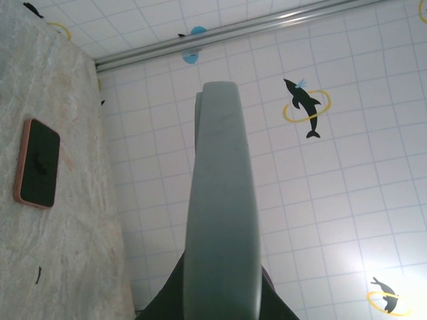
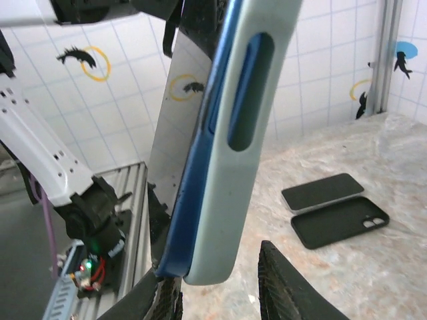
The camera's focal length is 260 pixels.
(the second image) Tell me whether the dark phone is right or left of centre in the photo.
right
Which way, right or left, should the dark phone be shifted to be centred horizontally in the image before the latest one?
right
